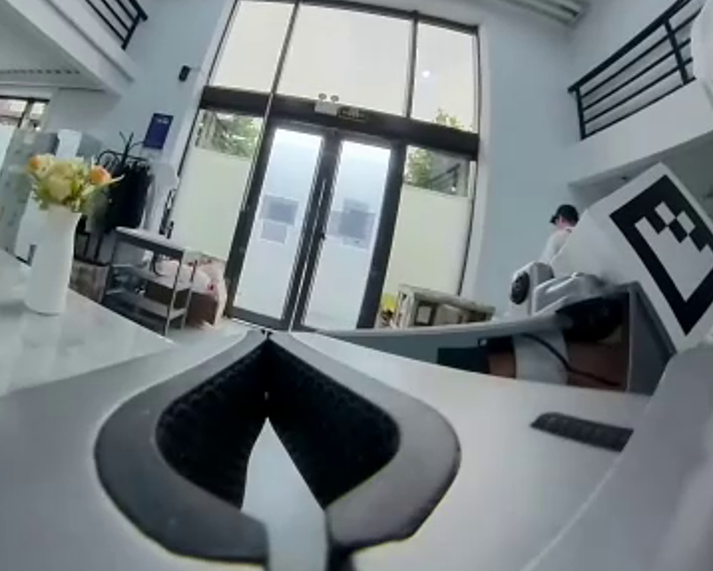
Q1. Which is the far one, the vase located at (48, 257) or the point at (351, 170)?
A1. the point at (351, 170)

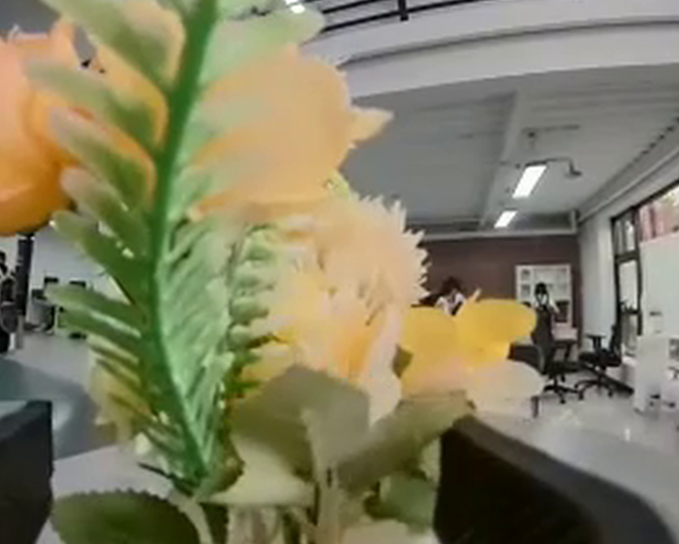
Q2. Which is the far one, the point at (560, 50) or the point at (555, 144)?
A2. the point at (555, 144)

